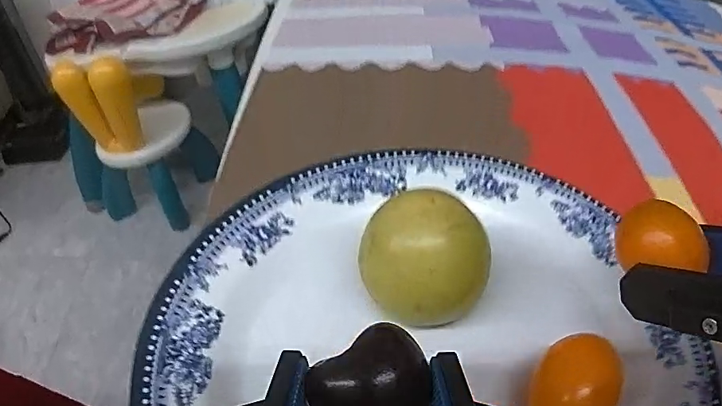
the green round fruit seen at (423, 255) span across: 1.8 inches
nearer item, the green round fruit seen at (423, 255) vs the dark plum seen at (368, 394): The dark plum
